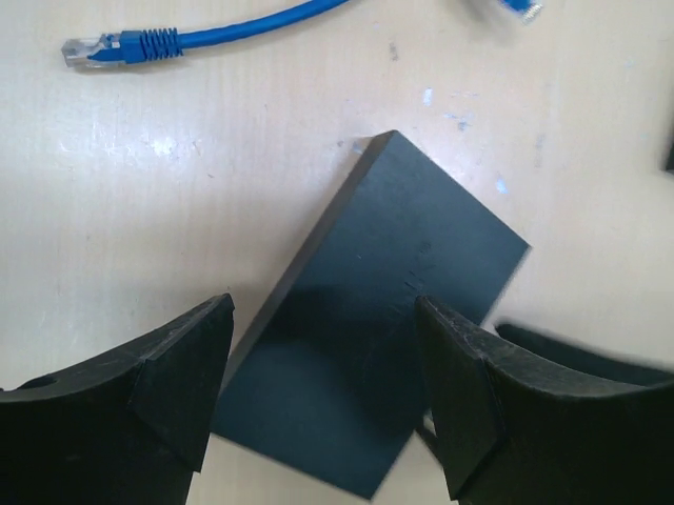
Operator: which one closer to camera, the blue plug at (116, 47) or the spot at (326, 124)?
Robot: the blue plug at (116, 47)
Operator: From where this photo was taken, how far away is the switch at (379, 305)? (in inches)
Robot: 7.5 in
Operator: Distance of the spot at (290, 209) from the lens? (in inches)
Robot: 7.8 in
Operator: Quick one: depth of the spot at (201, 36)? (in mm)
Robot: 167 mm
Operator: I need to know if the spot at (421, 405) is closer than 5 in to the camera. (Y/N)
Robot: N
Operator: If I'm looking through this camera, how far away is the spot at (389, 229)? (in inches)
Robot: 7.4 in
